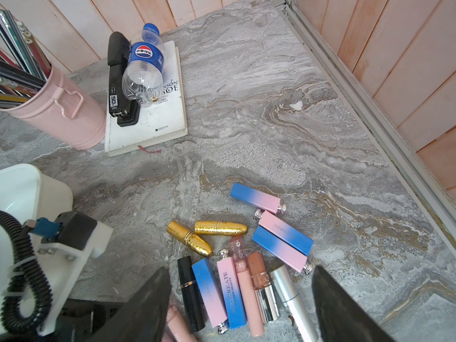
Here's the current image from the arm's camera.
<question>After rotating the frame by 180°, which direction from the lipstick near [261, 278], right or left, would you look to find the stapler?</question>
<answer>Right.</answer>
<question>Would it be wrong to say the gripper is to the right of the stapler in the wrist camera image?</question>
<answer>No.</answer>
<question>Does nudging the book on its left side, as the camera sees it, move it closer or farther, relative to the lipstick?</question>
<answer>Closer.</answer>
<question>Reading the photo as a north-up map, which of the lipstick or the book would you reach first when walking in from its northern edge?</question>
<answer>The book.</answer>
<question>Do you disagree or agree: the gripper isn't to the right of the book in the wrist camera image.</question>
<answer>Disagree.</answer>
